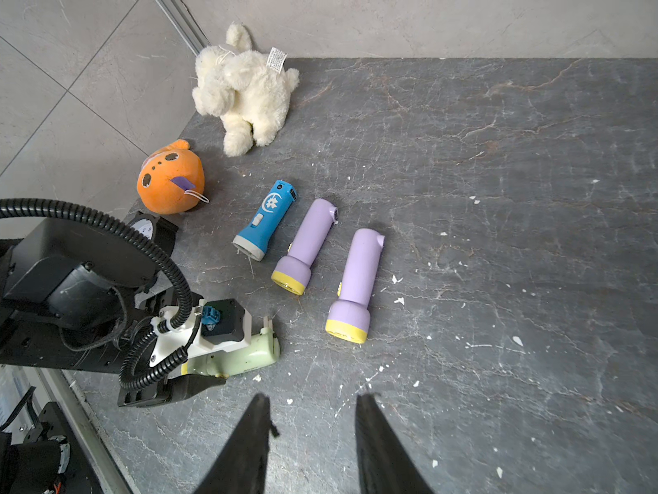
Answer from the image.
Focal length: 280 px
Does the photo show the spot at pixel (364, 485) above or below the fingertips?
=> Below.
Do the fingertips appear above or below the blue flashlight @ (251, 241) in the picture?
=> Below.
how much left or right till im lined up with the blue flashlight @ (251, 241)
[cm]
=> 9.0 centimeters left.
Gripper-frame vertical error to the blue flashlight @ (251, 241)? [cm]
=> 7.4 centimeters down.
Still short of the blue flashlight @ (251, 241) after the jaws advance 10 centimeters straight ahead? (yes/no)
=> Yes.
